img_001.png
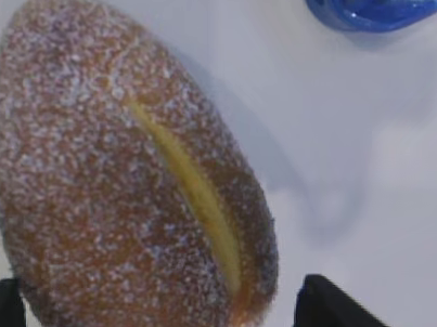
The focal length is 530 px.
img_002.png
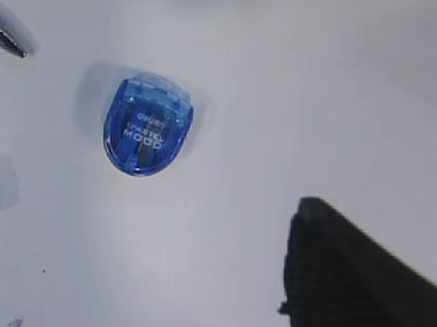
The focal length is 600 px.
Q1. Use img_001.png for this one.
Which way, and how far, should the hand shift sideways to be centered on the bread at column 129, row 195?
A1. Left 0.6 cm

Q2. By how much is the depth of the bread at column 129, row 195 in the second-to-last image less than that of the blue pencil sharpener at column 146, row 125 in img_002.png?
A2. 15.6 cm

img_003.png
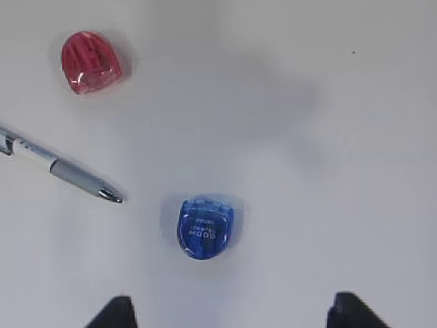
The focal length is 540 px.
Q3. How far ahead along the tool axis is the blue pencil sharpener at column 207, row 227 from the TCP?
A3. 22.9 cm

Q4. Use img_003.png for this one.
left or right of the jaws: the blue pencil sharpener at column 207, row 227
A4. Left

